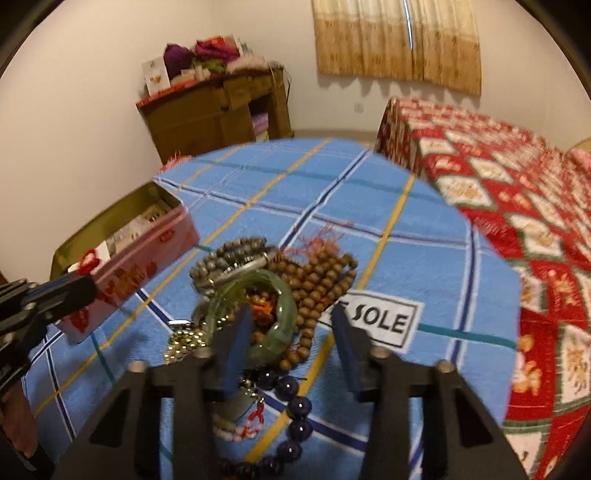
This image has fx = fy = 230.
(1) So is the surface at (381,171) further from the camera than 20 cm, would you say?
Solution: Yep
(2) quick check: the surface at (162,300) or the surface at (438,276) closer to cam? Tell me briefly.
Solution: Looks like the surface at (438,276).
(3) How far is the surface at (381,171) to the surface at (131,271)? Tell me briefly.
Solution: Roughly 31.1 cm in a straight line.
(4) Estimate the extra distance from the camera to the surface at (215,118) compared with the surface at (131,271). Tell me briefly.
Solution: About 81.7 cm further away.
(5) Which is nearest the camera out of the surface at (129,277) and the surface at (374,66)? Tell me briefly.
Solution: The surface at (129,277), it seems.
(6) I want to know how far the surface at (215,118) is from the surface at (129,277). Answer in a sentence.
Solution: I get 112.0 cm.
